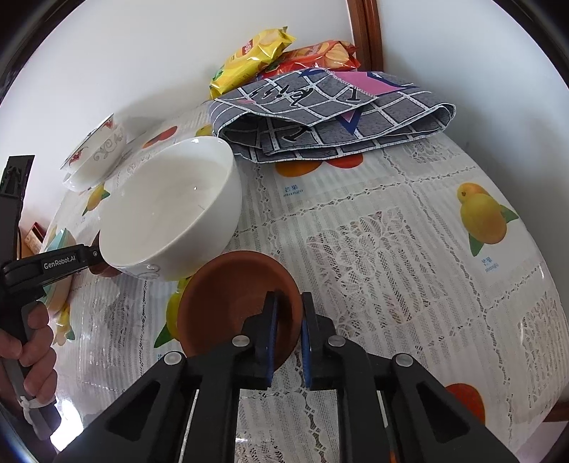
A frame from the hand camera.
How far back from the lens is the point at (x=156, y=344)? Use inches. 5.0 inches, roughly.
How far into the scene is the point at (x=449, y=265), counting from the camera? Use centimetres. Approximately 11.6 centimetres.
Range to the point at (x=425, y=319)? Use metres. It's 0.102 metres away.
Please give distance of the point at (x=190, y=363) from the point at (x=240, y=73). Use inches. Roughly 15.8 inches in a straight line.
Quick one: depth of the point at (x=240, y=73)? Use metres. That's 0.303 metres.
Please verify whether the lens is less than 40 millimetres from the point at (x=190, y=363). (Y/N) N.
